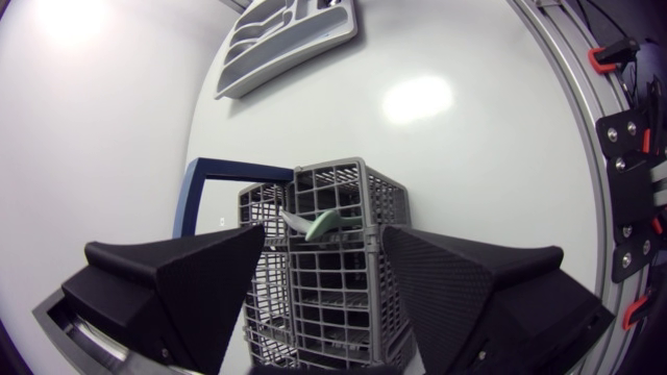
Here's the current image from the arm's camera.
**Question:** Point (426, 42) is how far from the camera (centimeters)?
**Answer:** ~27.3 centimeters

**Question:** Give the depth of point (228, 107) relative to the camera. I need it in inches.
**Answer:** ~21.8 inches

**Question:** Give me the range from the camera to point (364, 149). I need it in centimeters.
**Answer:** ~30.3 centimeters

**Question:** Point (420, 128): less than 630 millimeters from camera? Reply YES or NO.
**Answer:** YES

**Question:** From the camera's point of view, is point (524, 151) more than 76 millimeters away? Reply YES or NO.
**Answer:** YES

